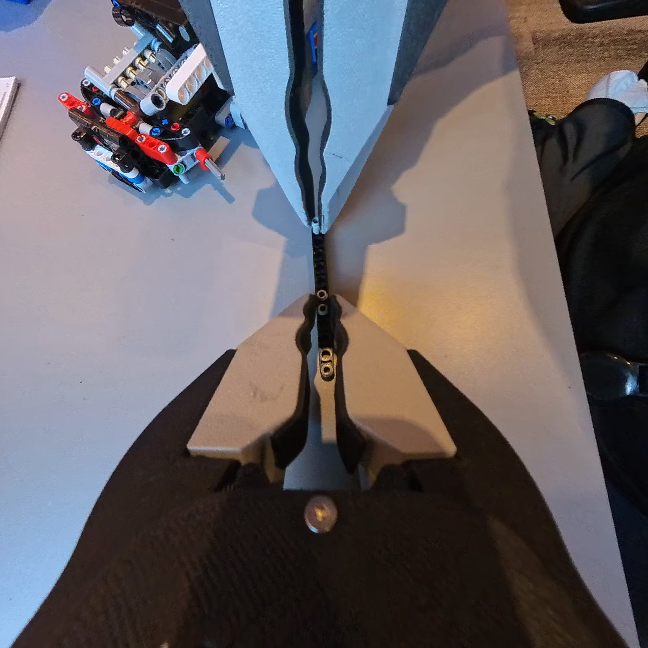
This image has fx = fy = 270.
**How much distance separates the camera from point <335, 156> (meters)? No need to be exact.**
0.11 meters

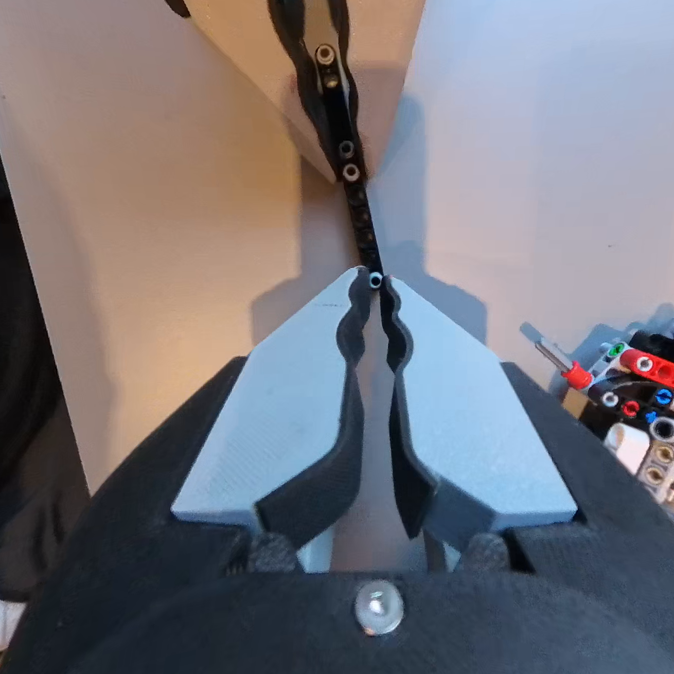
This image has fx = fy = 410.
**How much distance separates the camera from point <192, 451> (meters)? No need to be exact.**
0.08 meters

